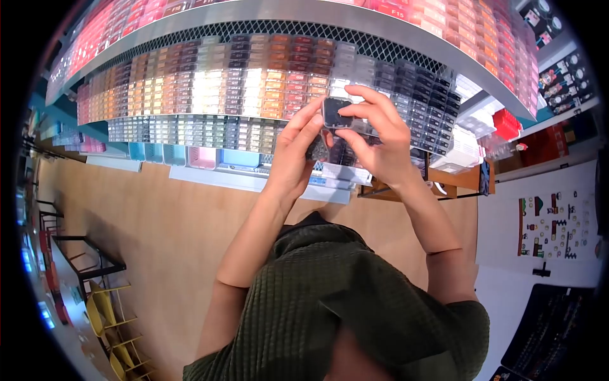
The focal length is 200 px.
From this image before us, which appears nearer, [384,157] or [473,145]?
[384,157]

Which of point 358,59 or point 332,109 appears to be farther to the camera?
point 358,59

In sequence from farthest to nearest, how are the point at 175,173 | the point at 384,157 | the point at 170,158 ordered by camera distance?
the point at 175,173 > the point at 170,158 > the point at 384,157

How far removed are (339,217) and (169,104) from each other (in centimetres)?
125.6

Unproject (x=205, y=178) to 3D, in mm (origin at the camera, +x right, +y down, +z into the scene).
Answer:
(-818, -83, 1304)

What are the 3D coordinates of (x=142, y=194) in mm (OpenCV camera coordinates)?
(-1439, 45, 1155)

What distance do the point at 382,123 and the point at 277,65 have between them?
0.827ft

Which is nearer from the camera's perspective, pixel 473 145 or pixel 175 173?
pixel 473 145

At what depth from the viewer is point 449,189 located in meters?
0.876

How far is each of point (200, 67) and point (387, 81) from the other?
39.8cm

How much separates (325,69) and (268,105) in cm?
13.3

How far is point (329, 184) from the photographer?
121.9cm

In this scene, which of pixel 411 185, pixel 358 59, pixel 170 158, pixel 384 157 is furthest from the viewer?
pixel 170 158

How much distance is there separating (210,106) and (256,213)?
0.857 ft

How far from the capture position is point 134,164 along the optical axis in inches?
45.20

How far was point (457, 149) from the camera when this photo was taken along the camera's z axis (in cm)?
47.1

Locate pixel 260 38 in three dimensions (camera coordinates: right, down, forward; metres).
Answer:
(-0.108, -0.301, 0.292)

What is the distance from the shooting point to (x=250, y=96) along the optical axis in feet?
1.143

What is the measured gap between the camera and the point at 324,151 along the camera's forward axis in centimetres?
27.9

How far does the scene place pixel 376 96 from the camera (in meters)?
0.217

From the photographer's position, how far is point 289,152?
0.253 metres

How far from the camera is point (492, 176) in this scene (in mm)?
621

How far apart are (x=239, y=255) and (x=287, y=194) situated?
13.2cm
